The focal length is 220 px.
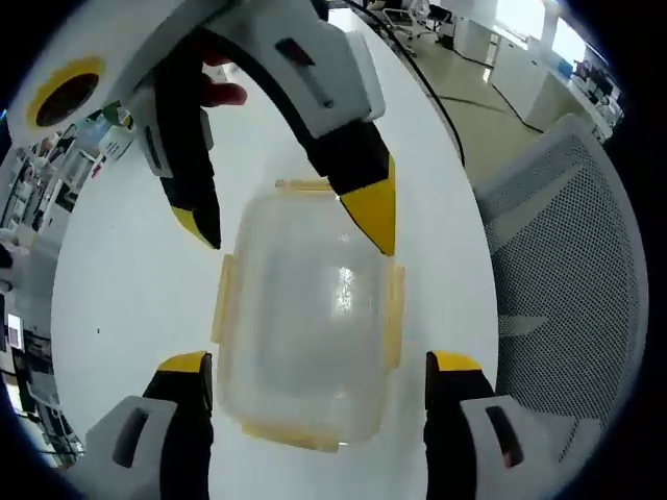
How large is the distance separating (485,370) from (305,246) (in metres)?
0.227

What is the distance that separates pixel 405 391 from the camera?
0.162 meters

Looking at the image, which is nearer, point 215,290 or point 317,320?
point 317,320

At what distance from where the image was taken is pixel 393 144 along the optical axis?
25.8cm

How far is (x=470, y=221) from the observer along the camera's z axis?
0.687 ft

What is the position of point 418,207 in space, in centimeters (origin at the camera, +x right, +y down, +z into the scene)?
(9.6, -4.8, 22.2)

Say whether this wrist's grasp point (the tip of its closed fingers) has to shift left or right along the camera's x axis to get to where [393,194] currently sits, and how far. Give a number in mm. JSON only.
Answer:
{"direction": "right", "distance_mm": 26}

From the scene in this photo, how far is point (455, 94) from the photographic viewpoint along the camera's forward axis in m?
1.340

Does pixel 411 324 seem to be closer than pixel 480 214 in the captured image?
Yes

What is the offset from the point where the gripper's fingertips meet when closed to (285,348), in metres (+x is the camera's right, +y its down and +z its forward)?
(-0.038, 0.039, 0.065)

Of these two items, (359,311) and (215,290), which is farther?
(215,290)

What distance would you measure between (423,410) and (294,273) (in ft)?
0.611

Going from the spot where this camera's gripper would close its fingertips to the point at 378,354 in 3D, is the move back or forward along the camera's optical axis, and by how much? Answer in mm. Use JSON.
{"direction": "forward", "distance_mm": 53}

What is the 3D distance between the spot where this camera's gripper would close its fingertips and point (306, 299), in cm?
8.1

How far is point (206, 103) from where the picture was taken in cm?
9.1

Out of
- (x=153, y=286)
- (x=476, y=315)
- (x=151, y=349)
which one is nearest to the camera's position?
(x=476, y=315)

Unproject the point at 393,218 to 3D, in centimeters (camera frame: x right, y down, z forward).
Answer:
(2.5, -1.3, 8.4)

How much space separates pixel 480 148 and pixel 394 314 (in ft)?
5.061

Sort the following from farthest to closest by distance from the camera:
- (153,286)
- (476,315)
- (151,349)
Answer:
(153,286)
(151,349)
(476,315)

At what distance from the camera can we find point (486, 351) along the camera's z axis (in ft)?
0.528

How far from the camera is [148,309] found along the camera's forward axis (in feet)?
0.724

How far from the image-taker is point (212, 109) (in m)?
0.360

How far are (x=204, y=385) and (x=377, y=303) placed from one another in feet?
0.518

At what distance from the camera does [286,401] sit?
0.171 m

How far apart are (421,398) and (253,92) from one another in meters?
0.568

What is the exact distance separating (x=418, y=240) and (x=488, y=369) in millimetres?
157

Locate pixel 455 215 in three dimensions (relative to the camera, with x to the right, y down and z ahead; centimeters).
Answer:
(14.1, -4.1, 21.4)
